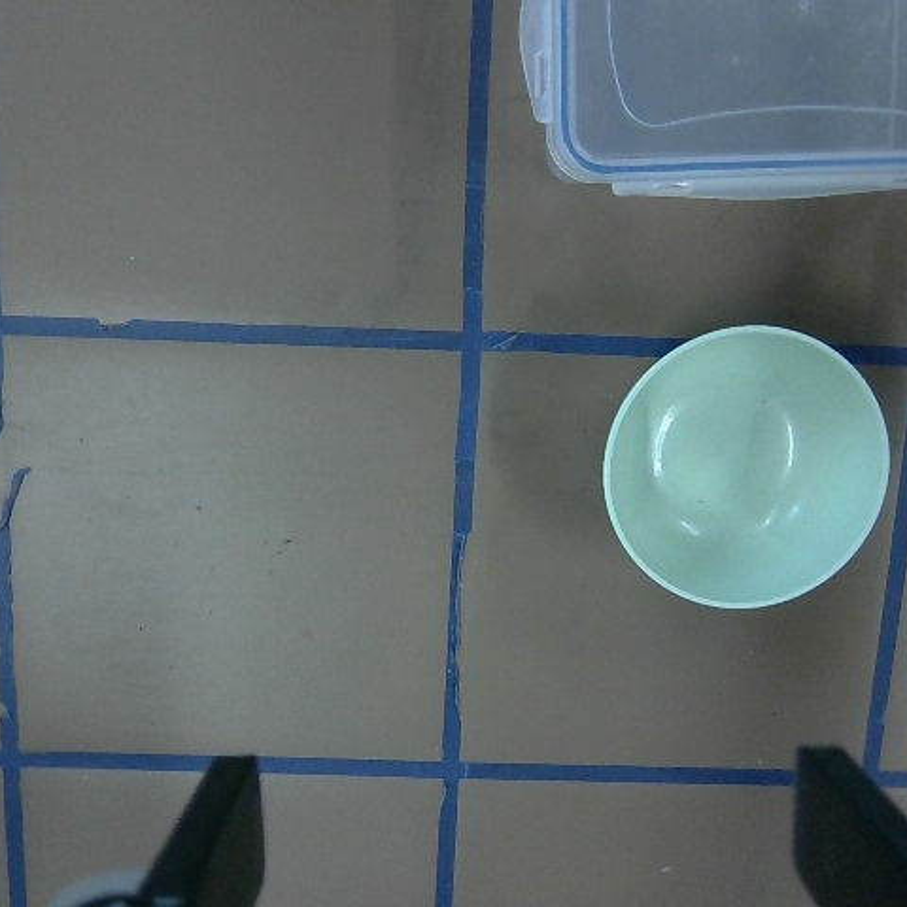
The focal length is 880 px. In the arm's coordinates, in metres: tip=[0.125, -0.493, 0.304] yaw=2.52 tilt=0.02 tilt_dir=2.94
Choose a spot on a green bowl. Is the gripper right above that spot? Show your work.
Green bowl: at (749, 448)
Spot straight below the gripper: (471, 502)
Error right in the picture ≈ 0.146 m
Error up in the picture ≈ 0.026 m
Picture right, in the arm's axes = (cos(yaw), sin(yaw)) = (cos(2.52), sin(2.52)) = (-0.813, 0.582)
Picture up, in the arm's axes = (-sin(yaw), cos(yaw)) = (-0.582, -0.813)
Move = error right × picture right + error up × picture up = 0.146 × (-0.813, 0.582) + 0.026 × (-0.582, -0.813) = (-0.134, 0.064) m
Target = tip + move = (0.125, -0.493) + (-0.134, 0.064) = (-0.009, -0.429) m
Distance to move = √((-0.134)² + 0.064²) = 0.148 m
Lined up (within 0.02 m)? 0.148 ≥ 0.02, so no
